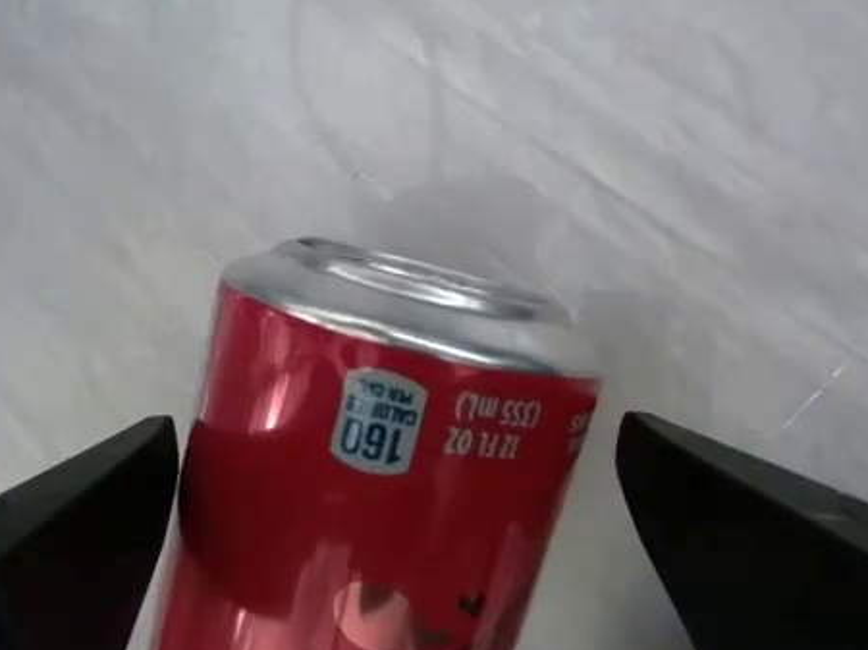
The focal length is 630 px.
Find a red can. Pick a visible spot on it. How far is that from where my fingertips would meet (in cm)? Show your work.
Where the fingertips would meet: at (404, 449), depth ≈ 10.9 cm
Red can: at (377, 506), depth ≈ 8.1 cm
Forward = object depth − fingertip depth = 8.1 − 10.9 = -2.8 cm
Right of the fingertips ≈ -0.6 cm
Down from the fingertips ≈ 0.3 cm
Distance = √(forward² + right² + down²) = √((-2.8)² + (-0.6)² + 0.3²) = 2.9 cm
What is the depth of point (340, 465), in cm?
8.1
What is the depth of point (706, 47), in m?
0.128
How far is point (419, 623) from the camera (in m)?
0.083
